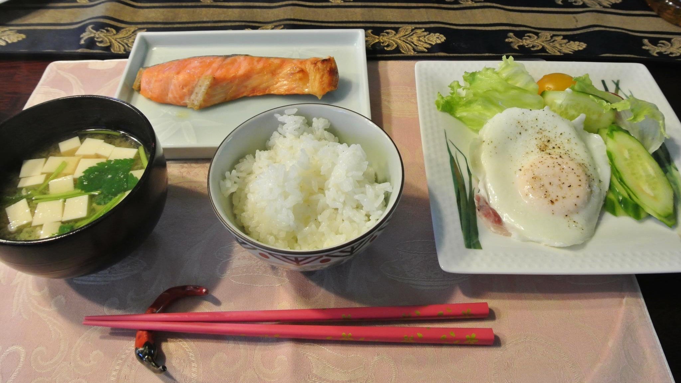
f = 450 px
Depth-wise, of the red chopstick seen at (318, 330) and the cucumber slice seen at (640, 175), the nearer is the red chopstick.
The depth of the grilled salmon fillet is 36 centimeters.
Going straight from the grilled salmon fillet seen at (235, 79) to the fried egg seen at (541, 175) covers 24 centimeters.
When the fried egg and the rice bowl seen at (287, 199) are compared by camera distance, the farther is the fried egg.
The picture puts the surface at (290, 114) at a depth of 27 centimeters.
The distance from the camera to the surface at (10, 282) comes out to 26 centimeters.
